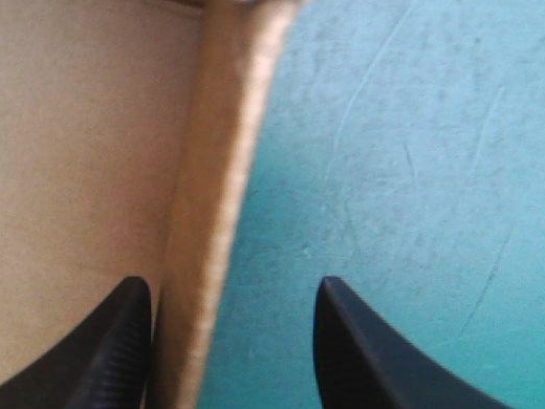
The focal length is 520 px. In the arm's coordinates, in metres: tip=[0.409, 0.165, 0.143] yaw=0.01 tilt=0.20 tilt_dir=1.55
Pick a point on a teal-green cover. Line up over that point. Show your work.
Teal-green cover: pixel (406, 178)
Spot straight below the gripper: (227, 243)
Error right in the image ≈ 0.060 m
Error up in the image ≈ 0.023 m
Image right, in the arm's axes = (cos(yaw), sin(yaw)) = (cos(0.01), sin(0.01)) = (1.000, 0.010)
Image up, in the arm's axes = (-sin(yaw), cos(yaw)) = (-0.010, 1.000)
Move = error right × image right + error up × image up = 0.060 × (1.000, 0.010) + 0.023 × (-0.010, 1.000) = (0.060, 0.024) m
Goal = tip + move = (0.409, 0.165) + (0.060, 0.024) = (0.469, 0.189) m
Length of the move = √(0.060² + 0.024²) = 0.065 m
Lined up to begin with (within 0.02 m)? 0.065 ≥ 0.02, so no
